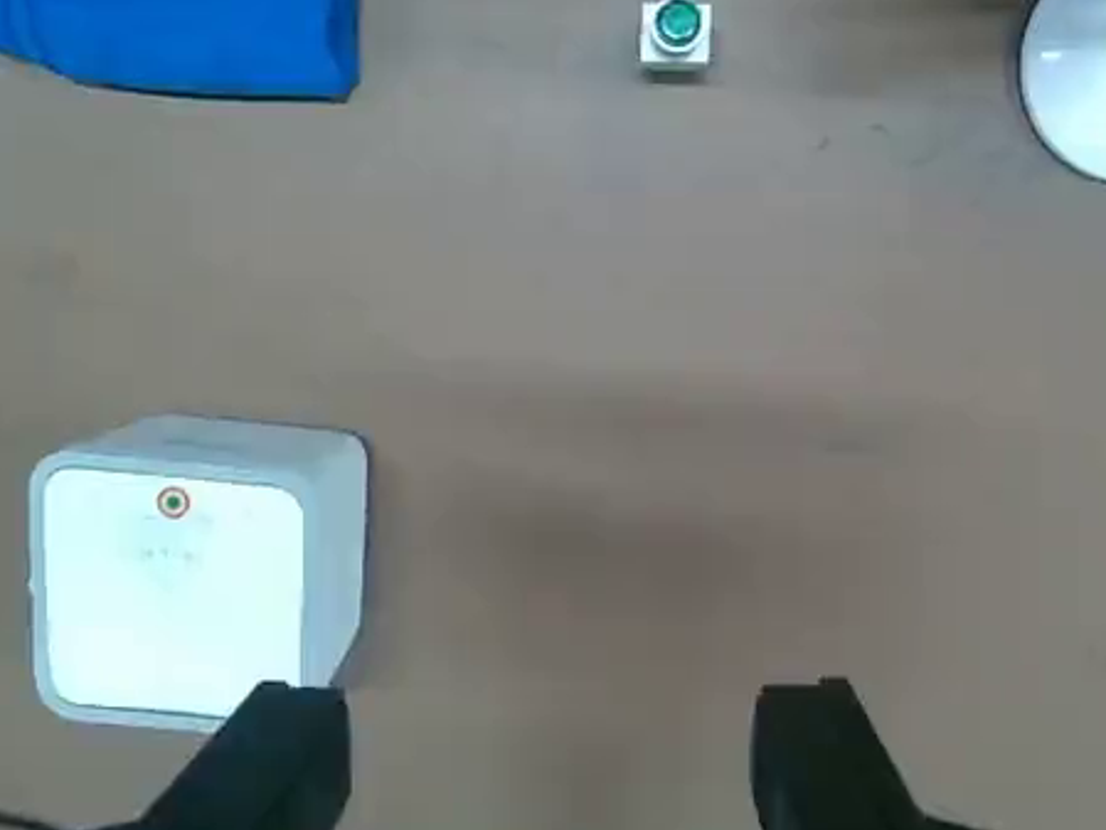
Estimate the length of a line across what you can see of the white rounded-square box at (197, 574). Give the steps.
Real size: about 17.8 cm
Endpoints: (30, 564), (364, 584)
Size in pixels = sqrt((364 - 30)^2 + (584 - 564)^2) = 335 px
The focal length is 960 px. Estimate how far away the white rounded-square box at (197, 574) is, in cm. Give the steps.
Distance from the camera = focal length * real size / size in pixels = 960 * 17.8 / 335 = 51.0 cm
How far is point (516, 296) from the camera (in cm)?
57.8
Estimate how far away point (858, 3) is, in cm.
54.3
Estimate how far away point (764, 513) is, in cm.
60.4
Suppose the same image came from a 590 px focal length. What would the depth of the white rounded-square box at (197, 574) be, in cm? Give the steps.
Distance from the camera = focal length * real size / size in pixels = 590 * 17.8 / 335 = 31.3 cm
